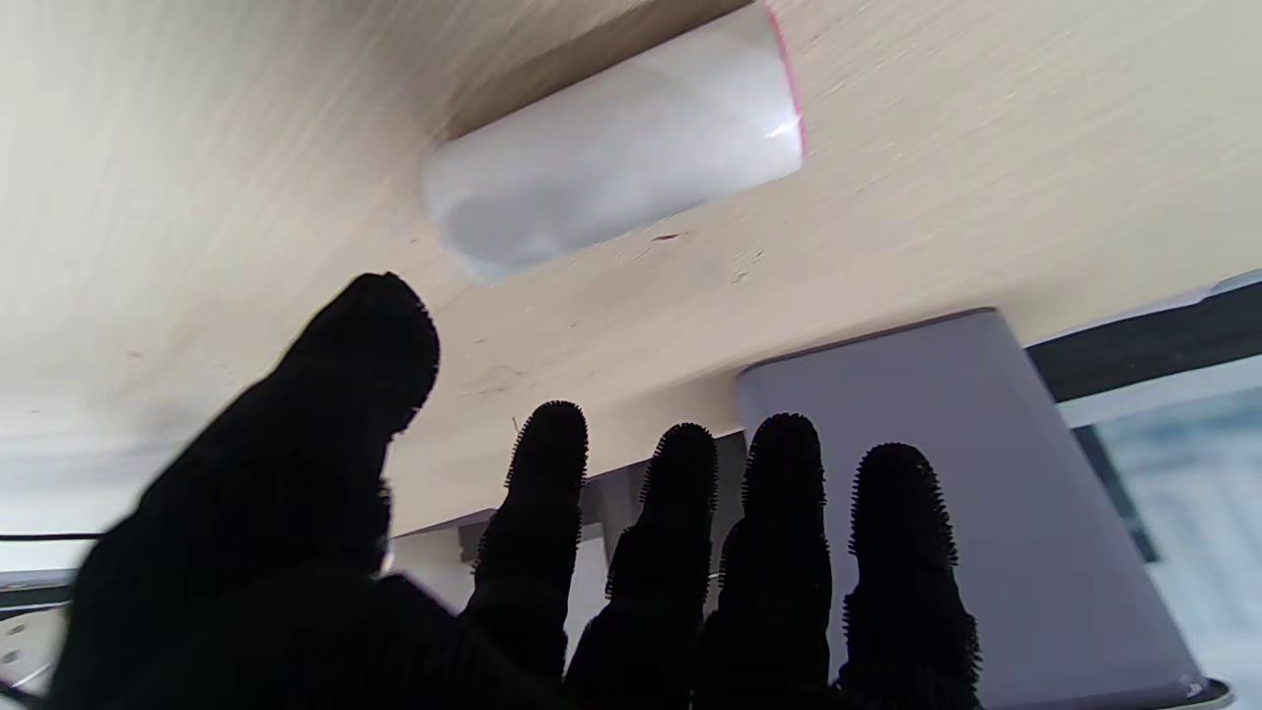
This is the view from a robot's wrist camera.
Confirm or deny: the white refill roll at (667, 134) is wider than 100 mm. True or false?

False.

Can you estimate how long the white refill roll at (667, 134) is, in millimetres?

104 mm.

